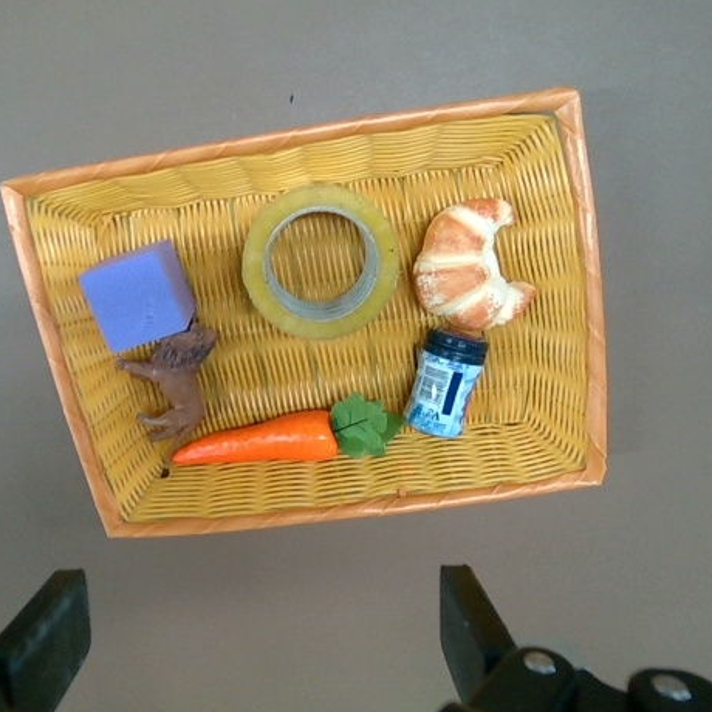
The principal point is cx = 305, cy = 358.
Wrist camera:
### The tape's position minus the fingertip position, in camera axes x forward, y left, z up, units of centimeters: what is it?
(27.4, -2.2, 8.7)

